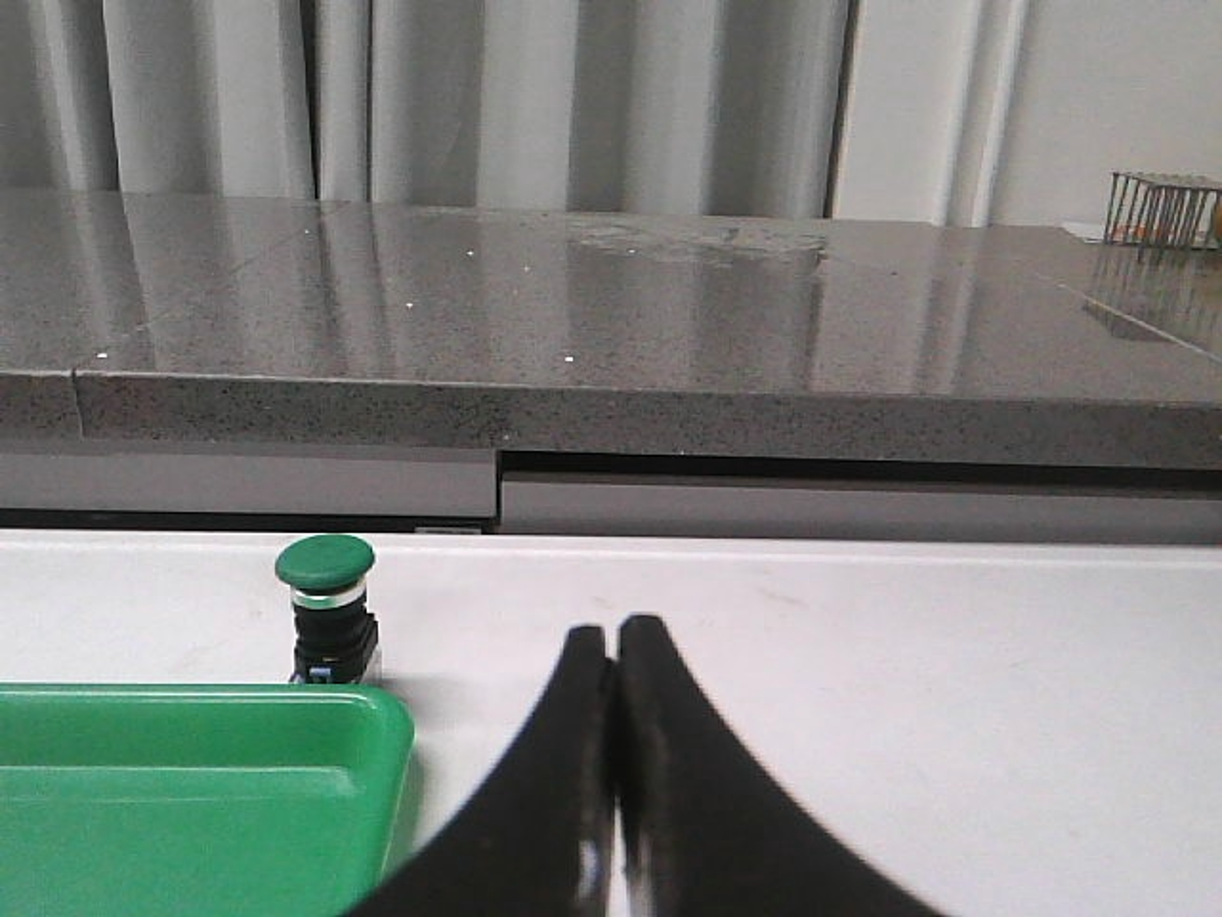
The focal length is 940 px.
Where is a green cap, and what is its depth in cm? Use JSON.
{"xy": [319, 562], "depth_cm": 38.3}
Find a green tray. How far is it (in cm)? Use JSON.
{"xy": [155, 801], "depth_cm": 36.4}
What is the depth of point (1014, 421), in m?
0.54
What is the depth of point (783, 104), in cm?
108.3
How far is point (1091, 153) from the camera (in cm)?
108.8
